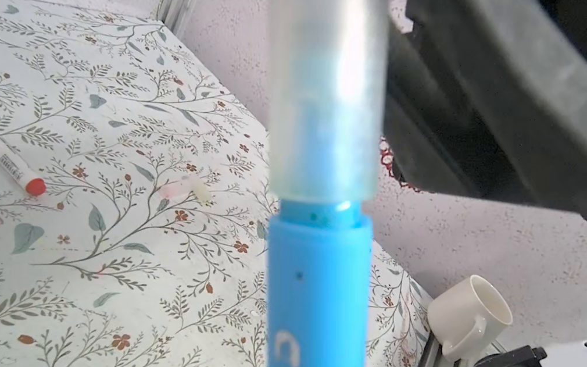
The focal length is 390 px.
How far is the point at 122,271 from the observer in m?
0.357

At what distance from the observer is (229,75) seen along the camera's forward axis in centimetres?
81.1

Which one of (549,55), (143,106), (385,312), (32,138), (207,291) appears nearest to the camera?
(549,55)

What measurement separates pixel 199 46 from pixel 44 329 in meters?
0.650

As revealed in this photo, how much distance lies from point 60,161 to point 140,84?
218 millimetres

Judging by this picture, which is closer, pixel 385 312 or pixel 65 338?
pixel 65 338

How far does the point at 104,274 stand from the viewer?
0.345 m

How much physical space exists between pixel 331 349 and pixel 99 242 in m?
0.366

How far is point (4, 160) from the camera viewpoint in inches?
14.24

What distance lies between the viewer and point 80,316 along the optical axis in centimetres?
30.7

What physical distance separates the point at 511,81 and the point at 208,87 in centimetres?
69.0

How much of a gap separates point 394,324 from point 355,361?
1.656ft

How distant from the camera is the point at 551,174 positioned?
2.74 inches

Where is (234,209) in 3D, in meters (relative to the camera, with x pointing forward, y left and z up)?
(0.507, 0.076, -0.034)

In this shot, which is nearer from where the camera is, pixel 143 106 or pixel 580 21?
pixel 580 21

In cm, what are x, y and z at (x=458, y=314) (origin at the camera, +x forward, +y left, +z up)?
(51.8, -23.1, -17.3)

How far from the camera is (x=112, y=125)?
19.55 inches

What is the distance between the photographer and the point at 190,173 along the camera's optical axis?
1.674 feet

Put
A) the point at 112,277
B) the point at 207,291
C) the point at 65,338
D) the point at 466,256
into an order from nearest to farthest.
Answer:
the point at 65,338
the point at 112,277
the point at 207,291
the point at 466,256

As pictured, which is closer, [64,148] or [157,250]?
[157,250]

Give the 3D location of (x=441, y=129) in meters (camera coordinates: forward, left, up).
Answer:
(0.087, -0.033, 0.011)

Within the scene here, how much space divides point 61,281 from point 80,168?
0.136 metres

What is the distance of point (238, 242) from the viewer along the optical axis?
46.8 cm
